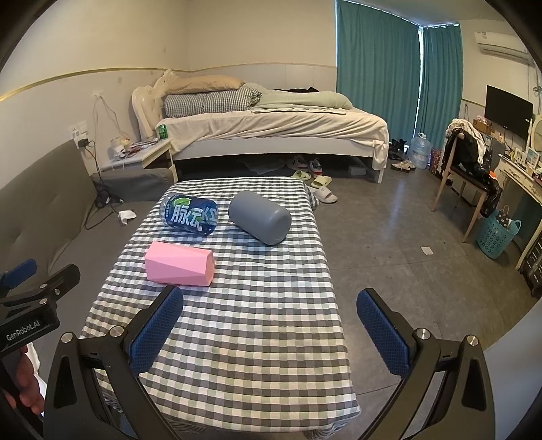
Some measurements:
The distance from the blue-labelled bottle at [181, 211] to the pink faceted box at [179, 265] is 13cm.
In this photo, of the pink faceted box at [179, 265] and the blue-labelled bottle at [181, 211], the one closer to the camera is the pink faceted box.
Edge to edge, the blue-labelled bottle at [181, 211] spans 7cm.
